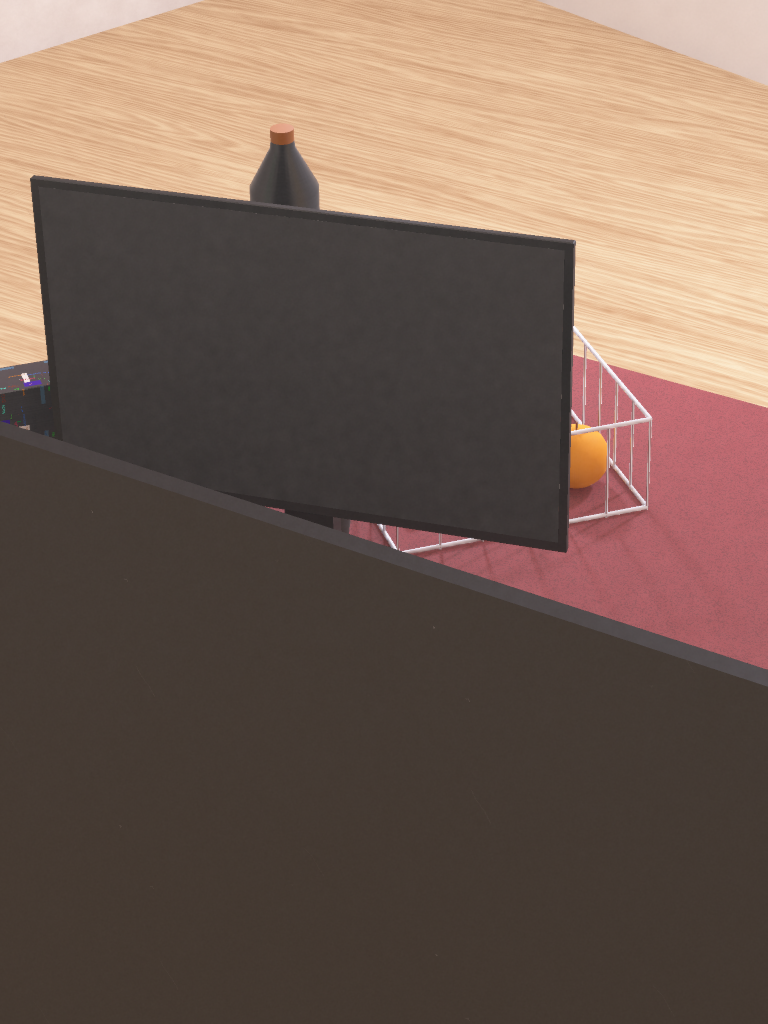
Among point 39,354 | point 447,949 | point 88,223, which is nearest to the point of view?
point 447,949

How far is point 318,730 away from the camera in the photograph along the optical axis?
2.209 meters

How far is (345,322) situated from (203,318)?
155mm

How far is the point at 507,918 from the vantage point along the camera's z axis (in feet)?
7.178

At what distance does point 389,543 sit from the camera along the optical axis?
2920 mm

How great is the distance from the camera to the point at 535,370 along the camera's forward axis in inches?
99.53

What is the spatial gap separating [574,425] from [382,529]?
10.49 inches

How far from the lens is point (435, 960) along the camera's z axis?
89.14 inches

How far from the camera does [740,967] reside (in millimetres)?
2064

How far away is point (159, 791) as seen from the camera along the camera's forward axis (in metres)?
2.366

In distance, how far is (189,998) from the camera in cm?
248.9

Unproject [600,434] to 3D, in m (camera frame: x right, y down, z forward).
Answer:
(0.256, -0.092, 3.012)

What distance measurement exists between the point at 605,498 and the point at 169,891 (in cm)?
79.6

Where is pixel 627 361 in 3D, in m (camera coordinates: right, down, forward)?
(0.453, -0.280, 4.740)

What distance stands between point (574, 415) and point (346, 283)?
2.251 feet

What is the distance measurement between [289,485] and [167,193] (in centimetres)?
34.2

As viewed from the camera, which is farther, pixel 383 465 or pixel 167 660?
pixel 383 465

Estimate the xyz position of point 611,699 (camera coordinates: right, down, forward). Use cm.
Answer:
(17.9, 14.8, 200.6)

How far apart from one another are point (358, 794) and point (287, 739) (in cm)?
8.0

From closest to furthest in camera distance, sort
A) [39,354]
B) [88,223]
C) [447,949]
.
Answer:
1. [447,949]
2. [88,223]
3. [39,354]

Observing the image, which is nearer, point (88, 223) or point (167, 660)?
point (167, 660)

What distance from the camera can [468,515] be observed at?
104.00 inches

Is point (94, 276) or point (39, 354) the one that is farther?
point (39, 354)
